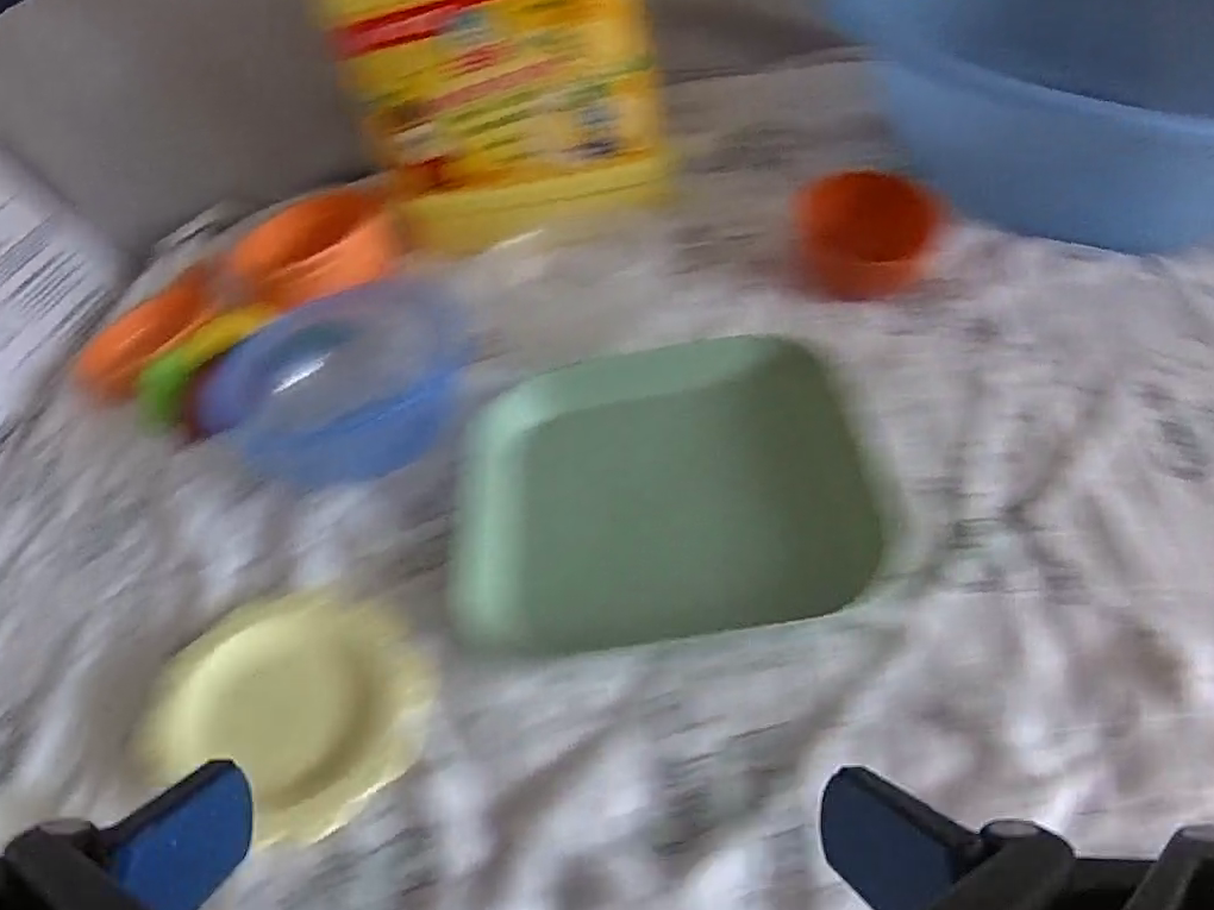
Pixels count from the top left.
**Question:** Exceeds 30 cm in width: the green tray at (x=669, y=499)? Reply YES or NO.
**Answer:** NO

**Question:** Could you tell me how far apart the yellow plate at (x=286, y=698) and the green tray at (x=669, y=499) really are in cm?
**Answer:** 15.1

